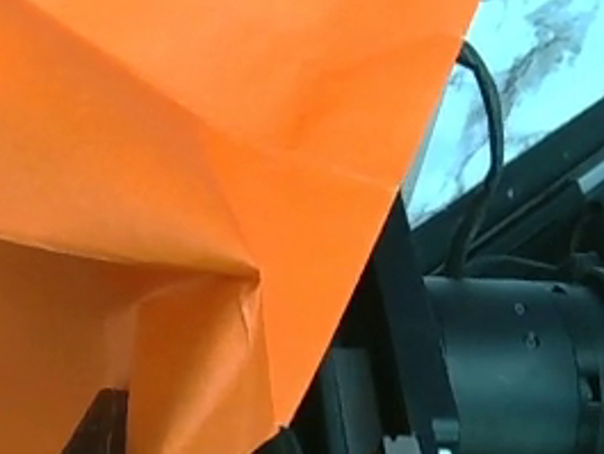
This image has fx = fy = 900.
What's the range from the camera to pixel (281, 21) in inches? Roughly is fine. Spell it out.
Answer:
six inches
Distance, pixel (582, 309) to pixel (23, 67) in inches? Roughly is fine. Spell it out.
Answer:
six inches
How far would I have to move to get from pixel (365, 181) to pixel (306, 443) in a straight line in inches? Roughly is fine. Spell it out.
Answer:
three inches
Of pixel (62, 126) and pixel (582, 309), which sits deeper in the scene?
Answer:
pixel (582, 309)
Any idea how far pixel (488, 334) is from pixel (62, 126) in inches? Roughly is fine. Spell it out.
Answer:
five inches
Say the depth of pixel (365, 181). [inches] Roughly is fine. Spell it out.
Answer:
five inches
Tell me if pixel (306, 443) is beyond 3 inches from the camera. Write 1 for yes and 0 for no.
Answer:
1
